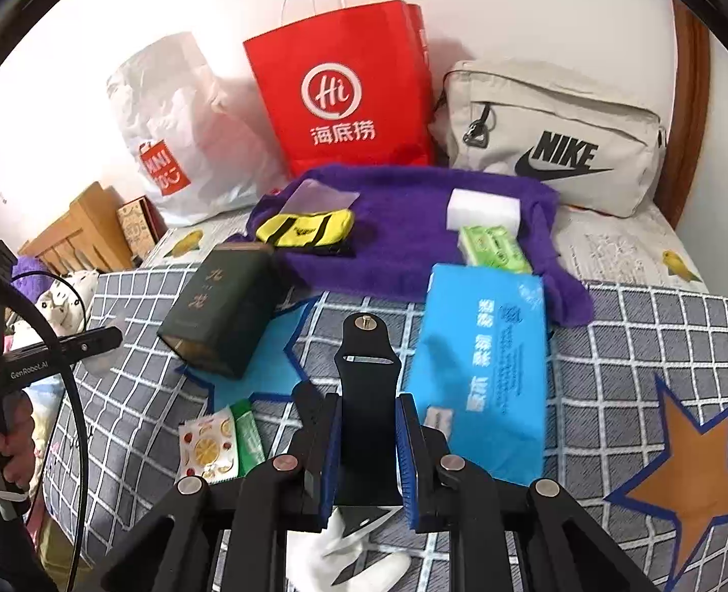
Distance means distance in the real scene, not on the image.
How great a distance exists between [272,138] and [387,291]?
37.3cm

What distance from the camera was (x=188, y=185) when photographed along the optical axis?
41.2cm

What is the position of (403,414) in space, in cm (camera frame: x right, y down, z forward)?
(1.4, 4.0, 10.1)

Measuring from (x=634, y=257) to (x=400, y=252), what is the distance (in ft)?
0.962

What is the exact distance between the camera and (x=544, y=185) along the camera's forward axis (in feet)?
1.084

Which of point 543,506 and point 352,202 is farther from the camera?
point 352,202

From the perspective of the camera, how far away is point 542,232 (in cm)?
27.8

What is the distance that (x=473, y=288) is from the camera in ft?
0.685

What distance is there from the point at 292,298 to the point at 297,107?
28.3 centimetres

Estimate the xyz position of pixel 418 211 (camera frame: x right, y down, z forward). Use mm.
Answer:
(68, -107, 378)

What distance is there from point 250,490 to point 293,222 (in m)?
0.332

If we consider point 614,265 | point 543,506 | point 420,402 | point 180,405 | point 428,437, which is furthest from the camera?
point 614,265

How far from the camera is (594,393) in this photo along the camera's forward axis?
189mm

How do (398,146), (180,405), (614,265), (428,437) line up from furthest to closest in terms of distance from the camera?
(398,146)
(614,265)
(180,405)
(428,437)

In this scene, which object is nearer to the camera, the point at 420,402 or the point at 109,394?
the point at 420,402

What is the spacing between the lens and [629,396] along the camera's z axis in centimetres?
17.7

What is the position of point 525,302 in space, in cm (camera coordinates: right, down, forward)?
(10.9, 0.2, 19.2)

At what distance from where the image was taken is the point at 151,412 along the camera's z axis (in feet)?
0.816

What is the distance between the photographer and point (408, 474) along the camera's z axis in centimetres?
7.9

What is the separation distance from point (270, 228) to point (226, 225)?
0.178 metres

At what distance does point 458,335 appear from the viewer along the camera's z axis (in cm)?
18.6

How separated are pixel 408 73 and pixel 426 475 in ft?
1.330

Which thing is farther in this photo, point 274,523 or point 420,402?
point 420,402
